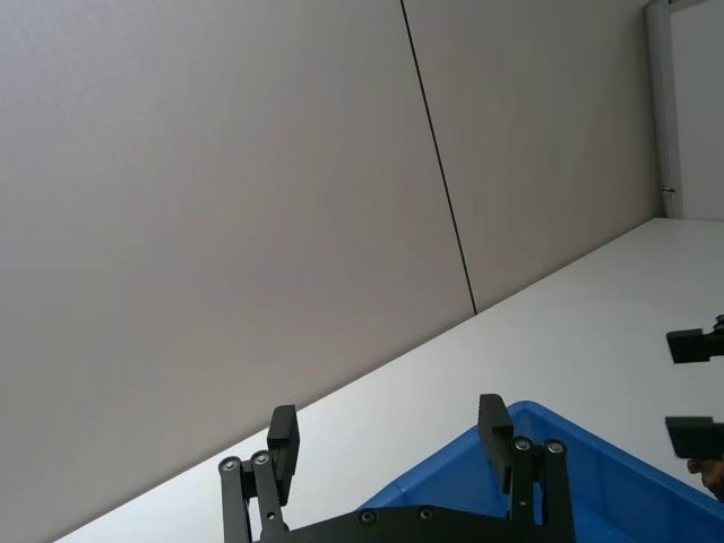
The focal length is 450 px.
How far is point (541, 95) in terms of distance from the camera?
62.2 cm

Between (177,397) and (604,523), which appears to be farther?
(177,397)

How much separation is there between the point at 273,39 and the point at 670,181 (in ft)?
2.129

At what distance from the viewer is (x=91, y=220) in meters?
0.416

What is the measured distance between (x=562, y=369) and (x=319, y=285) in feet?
0.931

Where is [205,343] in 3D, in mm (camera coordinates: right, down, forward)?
(-167, 82, 468)

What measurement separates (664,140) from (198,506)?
0.815 m

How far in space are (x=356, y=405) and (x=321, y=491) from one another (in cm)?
11.6

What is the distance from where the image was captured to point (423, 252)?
1.902 feet

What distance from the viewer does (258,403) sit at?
499 mm

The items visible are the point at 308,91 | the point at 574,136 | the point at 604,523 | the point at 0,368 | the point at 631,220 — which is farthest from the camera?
the point at 631,220

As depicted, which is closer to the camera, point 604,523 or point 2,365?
point 604,523

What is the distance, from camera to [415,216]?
567 mm

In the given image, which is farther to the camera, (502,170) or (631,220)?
(631,220)

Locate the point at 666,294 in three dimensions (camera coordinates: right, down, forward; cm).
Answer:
(38.1, 3.7, 55.6)

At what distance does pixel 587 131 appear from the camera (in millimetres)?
670

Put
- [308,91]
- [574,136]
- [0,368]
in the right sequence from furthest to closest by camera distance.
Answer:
[574,136] > [308,91] > [0,368]

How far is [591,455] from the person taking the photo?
0.954ft

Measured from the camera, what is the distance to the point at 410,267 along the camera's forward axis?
574mm

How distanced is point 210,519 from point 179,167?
1.094 ft

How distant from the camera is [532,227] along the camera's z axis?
0.659 m

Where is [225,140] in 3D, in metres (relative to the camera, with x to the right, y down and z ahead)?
(-0.142, -0.128, 0.459)

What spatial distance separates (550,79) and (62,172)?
0.607 m
